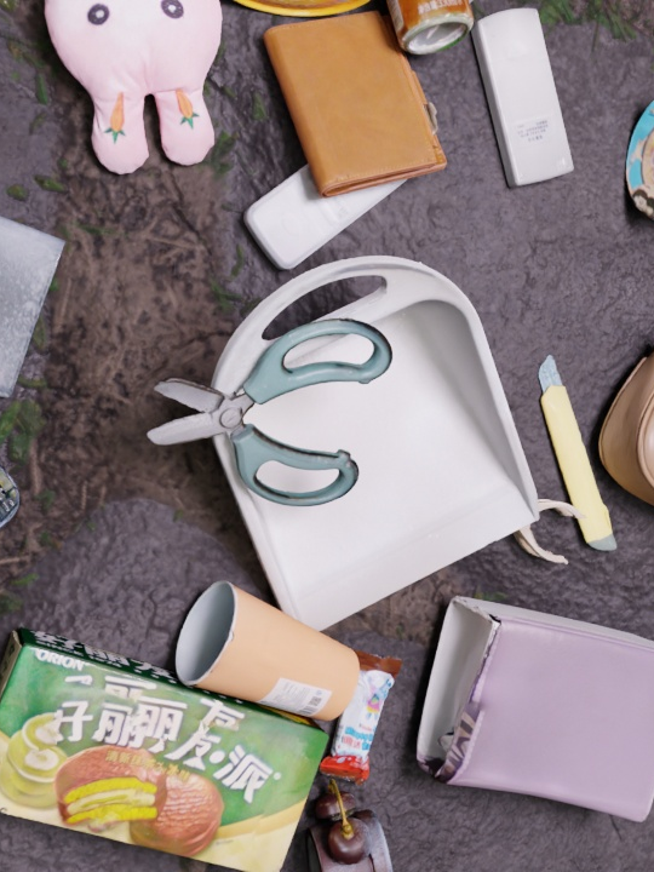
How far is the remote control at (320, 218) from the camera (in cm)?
84.1
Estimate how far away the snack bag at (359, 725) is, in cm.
87.9
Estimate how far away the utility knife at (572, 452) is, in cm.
93.4
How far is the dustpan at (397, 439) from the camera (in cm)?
79.4
